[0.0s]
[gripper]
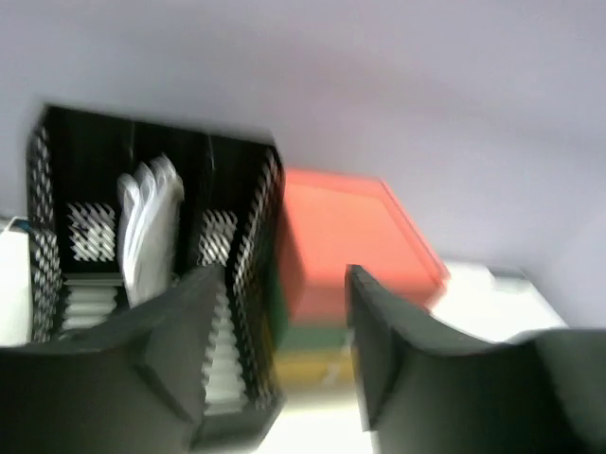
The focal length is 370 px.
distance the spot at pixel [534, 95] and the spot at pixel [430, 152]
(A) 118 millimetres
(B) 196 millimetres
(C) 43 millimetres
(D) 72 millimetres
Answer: (B) 196 millimetres
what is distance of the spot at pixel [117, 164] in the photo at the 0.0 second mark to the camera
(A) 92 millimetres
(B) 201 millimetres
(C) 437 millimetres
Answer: (C) 437 millimetres
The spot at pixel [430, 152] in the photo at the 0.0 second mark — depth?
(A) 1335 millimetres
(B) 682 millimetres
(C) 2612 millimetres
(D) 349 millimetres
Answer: (B) 682 millimetres
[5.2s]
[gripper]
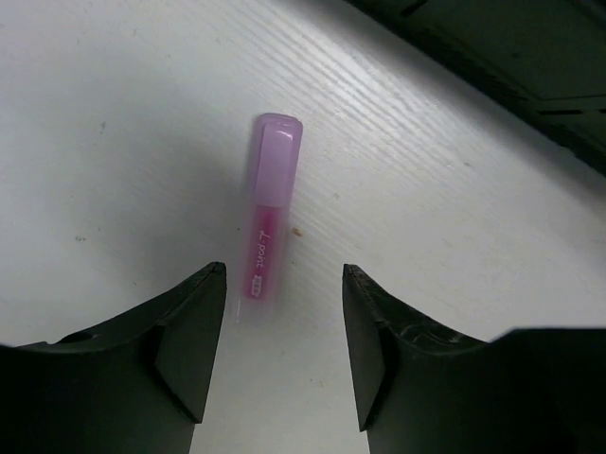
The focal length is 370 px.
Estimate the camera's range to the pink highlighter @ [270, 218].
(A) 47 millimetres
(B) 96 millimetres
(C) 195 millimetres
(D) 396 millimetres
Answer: (C) 195 millimetres
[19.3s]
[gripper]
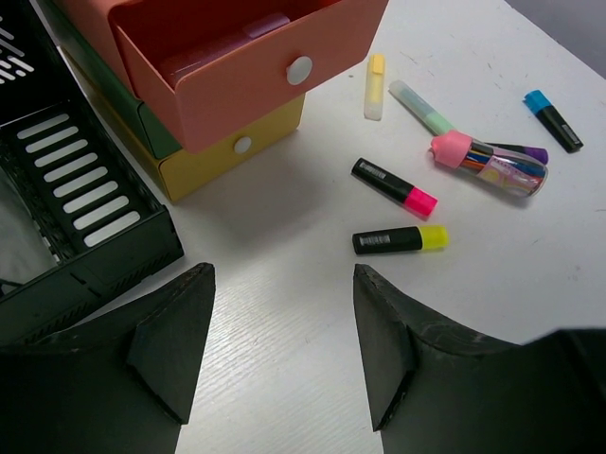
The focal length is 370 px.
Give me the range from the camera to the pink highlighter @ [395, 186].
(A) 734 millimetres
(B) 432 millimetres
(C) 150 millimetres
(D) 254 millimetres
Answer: (B) 432 millimetres
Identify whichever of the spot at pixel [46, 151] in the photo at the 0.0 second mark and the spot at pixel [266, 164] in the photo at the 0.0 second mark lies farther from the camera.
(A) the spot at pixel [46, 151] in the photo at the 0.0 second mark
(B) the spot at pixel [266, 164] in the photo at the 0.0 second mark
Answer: (B) the spot at pixel [266, 164] in the photo at the 0.0 second mark
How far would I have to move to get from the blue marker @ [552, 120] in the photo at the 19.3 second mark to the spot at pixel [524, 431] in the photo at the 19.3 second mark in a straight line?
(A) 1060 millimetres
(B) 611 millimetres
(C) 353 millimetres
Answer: (B) 611 millimetres
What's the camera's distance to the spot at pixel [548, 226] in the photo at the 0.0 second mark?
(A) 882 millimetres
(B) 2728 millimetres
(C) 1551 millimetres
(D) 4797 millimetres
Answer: (A) 882 millimetres
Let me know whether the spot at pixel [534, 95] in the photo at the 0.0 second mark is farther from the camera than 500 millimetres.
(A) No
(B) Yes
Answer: (B) Yes
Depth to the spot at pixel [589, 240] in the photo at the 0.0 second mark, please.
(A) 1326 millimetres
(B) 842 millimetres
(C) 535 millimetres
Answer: (B) 842 millimetres
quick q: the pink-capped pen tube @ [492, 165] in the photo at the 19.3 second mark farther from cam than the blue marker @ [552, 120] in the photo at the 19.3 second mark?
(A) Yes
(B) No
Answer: (B) No
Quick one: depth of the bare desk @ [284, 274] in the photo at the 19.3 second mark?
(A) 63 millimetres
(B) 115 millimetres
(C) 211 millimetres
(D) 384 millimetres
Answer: (D) 384 millimetres
